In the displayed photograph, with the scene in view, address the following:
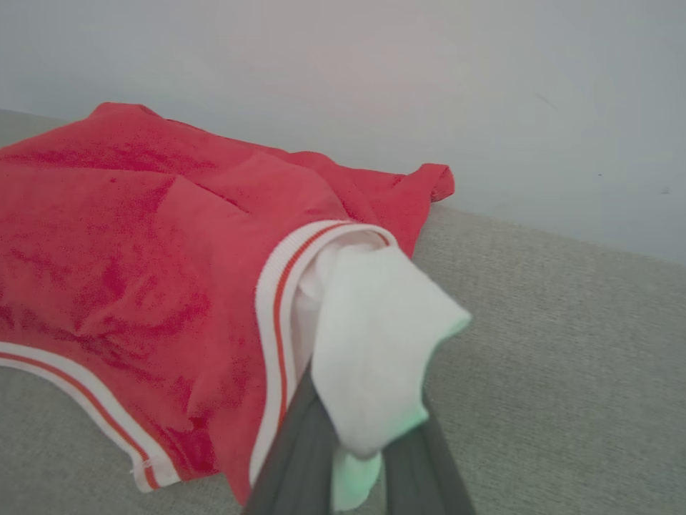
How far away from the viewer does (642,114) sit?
0.293 metres

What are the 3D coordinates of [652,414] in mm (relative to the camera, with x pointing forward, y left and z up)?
(202, -184, -94)

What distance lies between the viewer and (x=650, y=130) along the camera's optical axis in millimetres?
302

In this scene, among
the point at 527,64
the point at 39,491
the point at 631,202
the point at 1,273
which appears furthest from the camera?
the point at 631,202

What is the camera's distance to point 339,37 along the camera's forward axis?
0.999 ft

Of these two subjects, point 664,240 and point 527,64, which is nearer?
point 527,64

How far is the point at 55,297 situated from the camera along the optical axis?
0.222m

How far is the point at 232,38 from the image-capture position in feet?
1.110

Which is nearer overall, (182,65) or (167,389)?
(167,389)

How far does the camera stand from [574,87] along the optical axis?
0.953 feet

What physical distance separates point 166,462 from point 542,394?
21.2cm

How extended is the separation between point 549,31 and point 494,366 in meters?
0.254

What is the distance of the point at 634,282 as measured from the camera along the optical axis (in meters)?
0.252

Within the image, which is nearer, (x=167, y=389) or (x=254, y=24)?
(x=167, y=389)

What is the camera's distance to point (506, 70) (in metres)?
0.293

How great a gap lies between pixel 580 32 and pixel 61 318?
0.411 meters

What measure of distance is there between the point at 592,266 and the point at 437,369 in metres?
0.143

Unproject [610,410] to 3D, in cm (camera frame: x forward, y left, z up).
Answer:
(20.2, -15.8, -9.1)

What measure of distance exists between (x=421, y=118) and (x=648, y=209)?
0.267m

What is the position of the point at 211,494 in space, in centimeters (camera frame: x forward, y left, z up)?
(18.0, 6.7, -12.1)

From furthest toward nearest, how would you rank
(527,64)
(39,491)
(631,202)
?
(631,202)
(527,64)
(39,491)

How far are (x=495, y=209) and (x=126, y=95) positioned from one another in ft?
1.492

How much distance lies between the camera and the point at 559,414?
0.658ft
